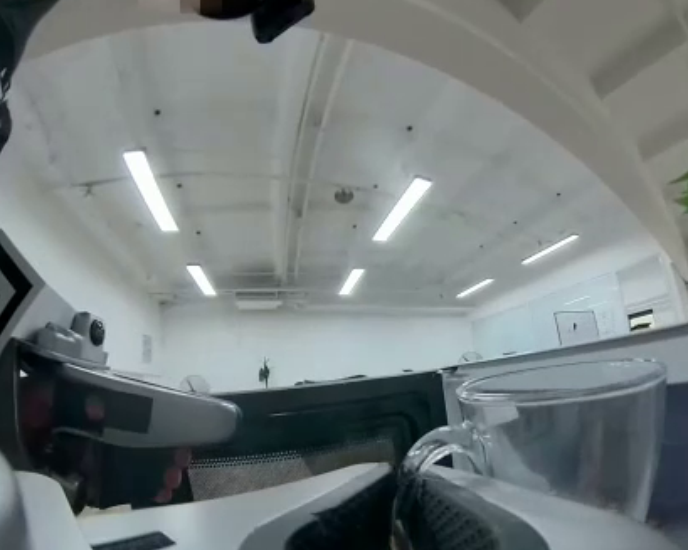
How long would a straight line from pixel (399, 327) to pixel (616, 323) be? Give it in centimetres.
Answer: A straight line from pixel (399, 327) to pixel (616, 323) would be 522.3 centimetres long.
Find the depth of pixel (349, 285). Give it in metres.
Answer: Along the camera's viewing axis, pixel (349, 285) is 5.348 metres out.
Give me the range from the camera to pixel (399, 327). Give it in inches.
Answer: The z-distance from the camera to pixel (399, 327) is 258.7 inches.
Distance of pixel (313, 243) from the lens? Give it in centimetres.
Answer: The camera is separated from pixel (313, 243) by 532.1 centimetres.
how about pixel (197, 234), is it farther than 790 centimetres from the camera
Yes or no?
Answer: No
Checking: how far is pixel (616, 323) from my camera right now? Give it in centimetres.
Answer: Pixel (616, 323) appears at a camera distance of 335.5 centimetres.
